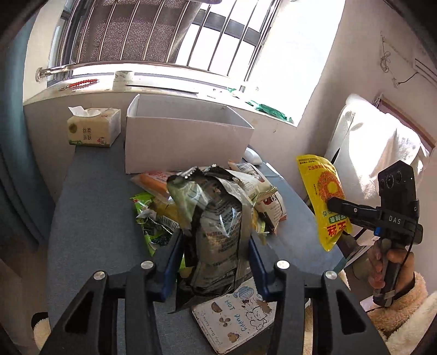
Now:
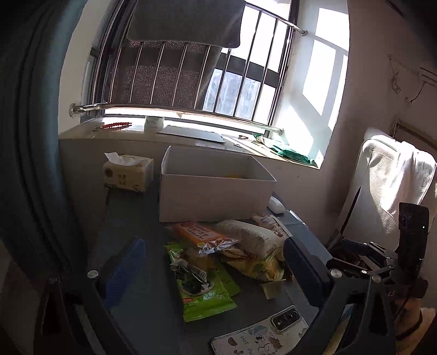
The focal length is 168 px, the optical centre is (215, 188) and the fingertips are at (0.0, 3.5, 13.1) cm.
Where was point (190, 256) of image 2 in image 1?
[158, 205]
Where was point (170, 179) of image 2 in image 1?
[137, 122]
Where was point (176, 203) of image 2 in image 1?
[143, 149]
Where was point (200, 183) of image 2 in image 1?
[170, 126]
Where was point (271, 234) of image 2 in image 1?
[252, 179]
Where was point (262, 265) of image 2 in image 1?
[243, 212]
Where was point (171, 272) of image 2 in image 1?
[139, 227]
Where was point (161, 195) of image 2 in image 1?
[127, 141]
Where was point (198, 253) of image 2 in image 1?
[168, 200]
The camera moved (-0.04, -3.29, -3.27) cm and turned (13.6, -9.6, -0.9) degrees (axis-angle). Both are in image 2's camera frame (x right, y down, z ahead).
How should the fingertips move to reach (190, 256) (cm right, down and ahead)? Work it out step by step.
Same point in image 1: (158, 205)
Lens distortion: too large to triangulate
Estimated depth ≈ 23.8 cm
Right of the camera ≈ -3.7 cm
Down from the camera ≈ 10.2 cm
From the fingertips = (right, down, depth) - fingertips = (-3.7, 10.2, 23.8) - (0.0, 3.5, 13.1) = (-3.7, 6.7, 10.7) cm
Between the fingers? no
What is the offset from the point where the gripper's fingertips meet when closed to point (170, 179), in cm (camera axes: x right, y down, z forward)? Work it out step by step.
Same point in image 1: (137, 122)
Lens distortion: too large to triangulate
Estimated depth ≈ 31.7 cm
Right of the camera ≈ -8.7 cm
Down from the camera ≈ -1.8 cm
From the fingertips = (right, down, depth) - fingertips = (-8.7, -1.8, 31.7) - (0.0, 3.5, 13.1) = (-8.7, -5.3, 18.6) cm
Between the fingers? no
